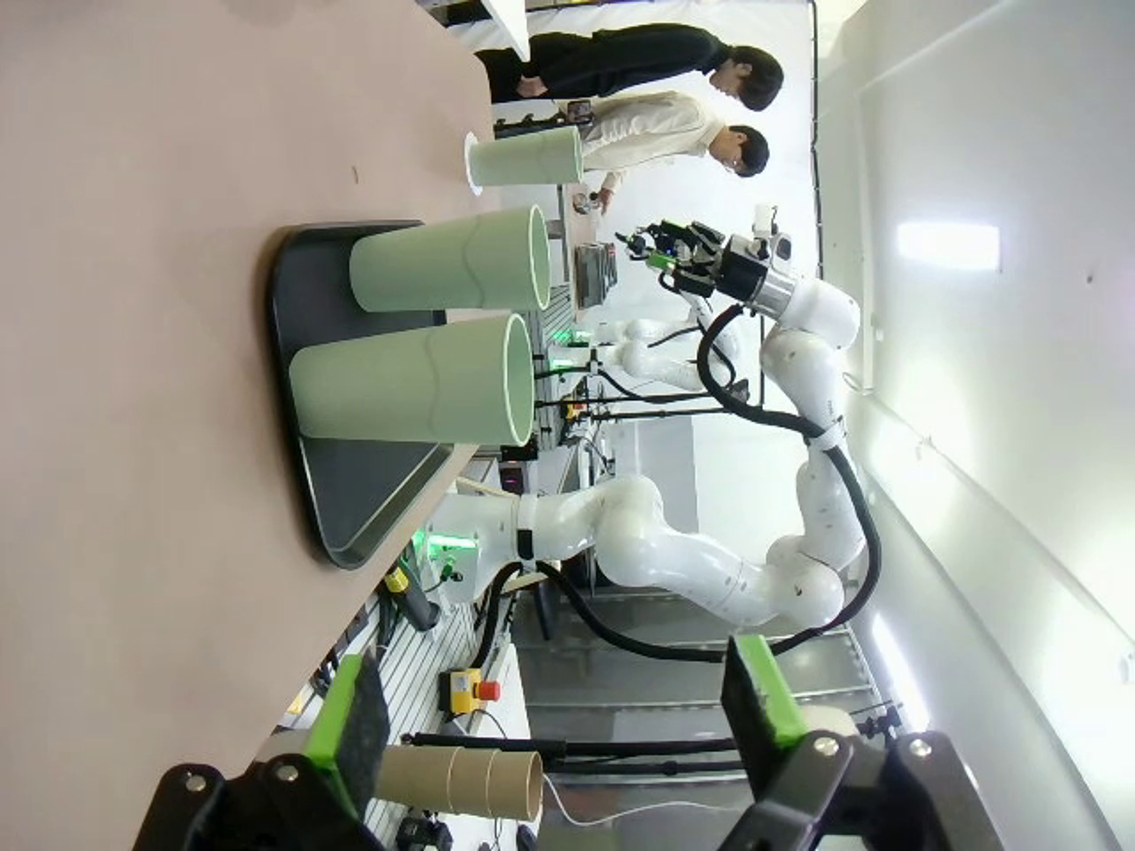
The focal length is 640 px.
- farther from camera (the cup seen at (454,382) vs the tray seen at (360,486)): The tray.
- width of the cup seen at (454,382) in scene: 6.9 cm.
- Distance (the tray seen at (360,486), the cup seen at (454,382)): 18.8 cm.
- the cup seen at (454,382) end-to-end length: 16.6 cm.
